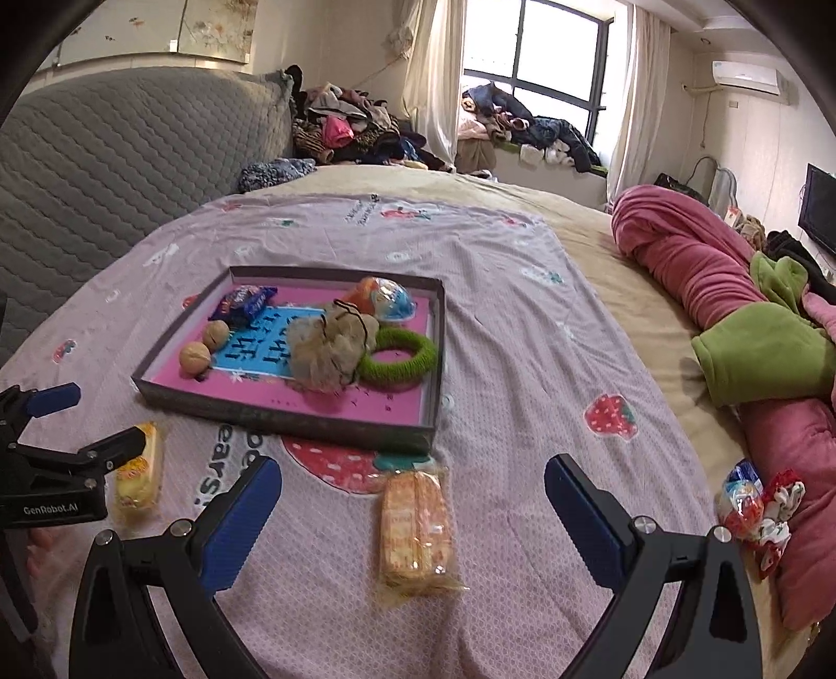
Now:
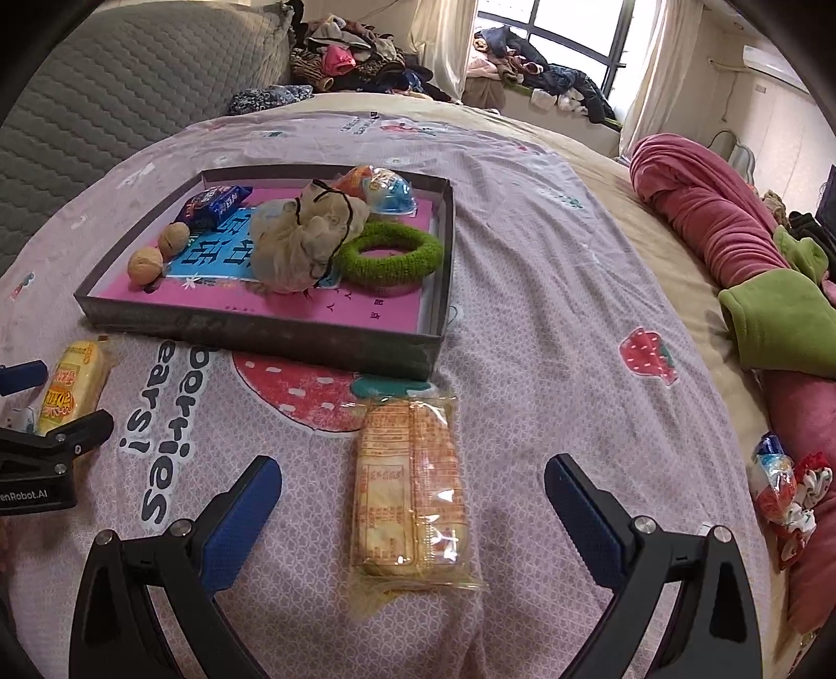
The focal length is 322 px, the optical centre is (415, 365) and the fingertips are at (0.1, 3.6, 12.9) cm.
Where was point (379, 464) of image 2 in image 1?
[396, 513]
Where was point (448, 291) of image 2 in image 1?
[440, 390]
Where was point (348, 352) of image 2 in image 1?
[370, 437]
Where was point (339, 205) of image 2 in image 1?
[356, 323]
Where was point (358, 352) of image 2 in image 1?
[377, 437]
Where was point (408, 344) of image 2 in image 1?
[412, 432]
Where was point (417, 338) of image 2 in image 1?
[419, 429]
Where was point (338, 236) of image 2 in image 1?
[358, 353]
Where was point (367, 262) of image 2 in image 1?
[379, 367]
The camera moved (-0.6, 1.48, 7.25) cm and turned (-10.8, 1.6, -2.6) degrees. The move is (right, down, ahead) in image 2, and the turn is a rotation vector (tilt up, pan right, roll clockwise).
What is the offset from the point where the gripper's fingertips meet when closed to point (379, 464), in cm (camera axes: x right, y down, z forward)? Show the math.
Match in image 1: (396, 513)
Lens distortion: too large to triangulate
Depth by eye ≈ 11.8 cm
Right of the camera ≈ -1.4 cm
Down from the camera ≈ 3.8 cm
Offset = (right, down, depth) − fingertips = (-1.4, 3.8, 11.8) − (0.1, 3.6, 12.9) = (-1.5, 0.2, -1.1) cm
Between the fingers? yes
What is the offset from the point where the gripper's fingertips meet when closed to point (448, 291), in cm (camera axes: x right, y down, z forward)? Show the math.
Match in image 1: (440, 390)
Lens distortion: small
Without the rotation = (440, 390) rotated by (10.8, -1.6, 2.6) degrees = (431, 330)
Shift in y = 330 − 291 = 39 px
Pixels from centre = 330 − 365 = -35 px
Depth = (focal length × move down − pixels from centre × move ahead) / shift = (322 × 1.48 − (-35) × 7.25) / 39 = (476.56 − (-253.75)) / 39 = 730.31 / 39 = 18.7 cm
Right of the camera = (x − centre x) × depth / focal length = (448 − 415) × 18.7 / 322 = 1.9 cm
Down from the camera = (y − centre y) × depth / focal length = (291 − 365) × 18.7 / 322 = -4.3 cm
Offset = (right, down, depth) − fingertips = (1.9, -4.3, 18.7) − (0.1, 3.6, 12.9) = (1.8, -7.9, 5.8) cm
Between the fingers? no
